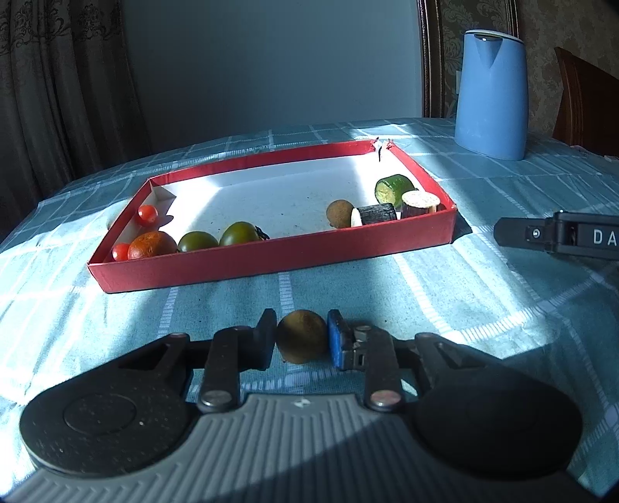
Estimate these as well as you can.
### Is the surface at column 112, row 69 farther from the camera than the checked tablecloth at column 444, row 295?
Yes

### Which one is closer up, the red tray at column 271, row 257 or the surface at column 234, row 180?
The red tray at column 271, row 257

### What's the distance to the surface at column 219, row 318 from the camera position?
18.9 cm

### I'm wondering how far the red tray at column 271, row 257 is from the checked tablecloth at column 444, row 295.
12.9 cm

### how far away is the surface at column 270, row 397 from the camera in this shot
6.1 cm

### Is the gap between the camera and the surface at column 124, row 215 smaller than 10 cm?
No

